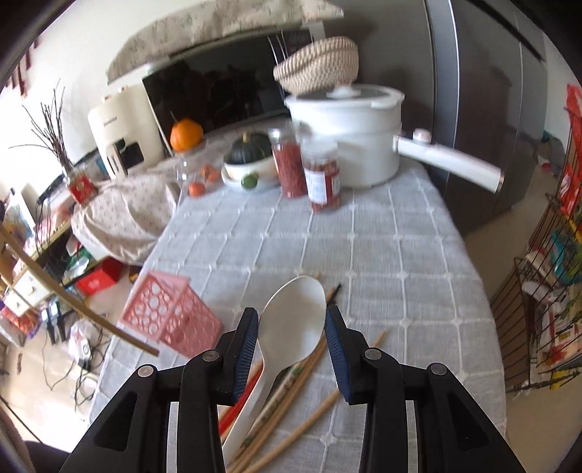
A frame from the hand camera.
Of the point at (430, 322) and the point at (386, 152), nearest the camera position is the point at (430, 322).
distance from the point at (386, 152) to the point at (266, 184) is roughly 10 in
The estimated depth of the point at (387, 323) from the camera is 9 in.
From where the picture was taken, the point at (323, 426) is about 7 in away.
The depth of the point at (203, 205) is 19 in.
